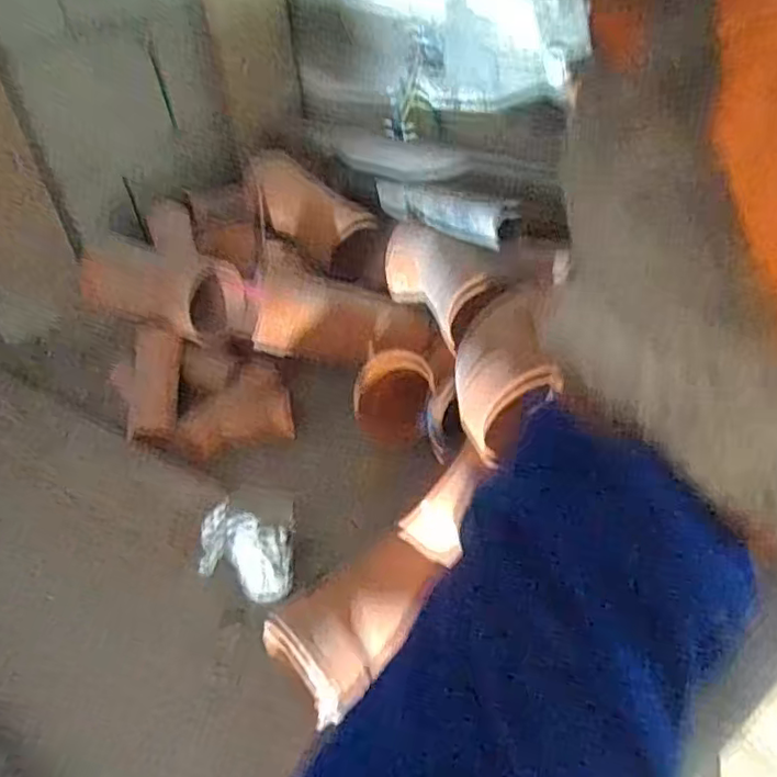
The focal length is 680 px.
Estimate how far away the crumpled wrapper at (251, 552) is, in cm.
70.1
